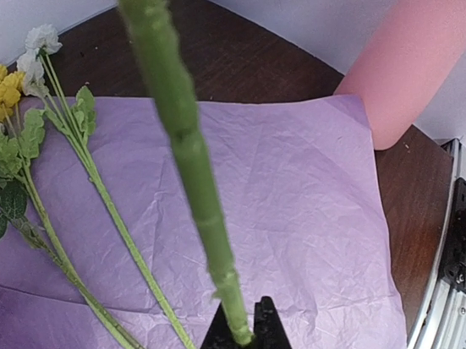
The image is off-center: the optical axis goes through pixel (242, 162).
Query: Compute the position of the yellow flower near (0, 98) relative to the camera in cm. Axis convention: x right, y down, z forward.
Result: (-32.9, -8.5, 28.3)
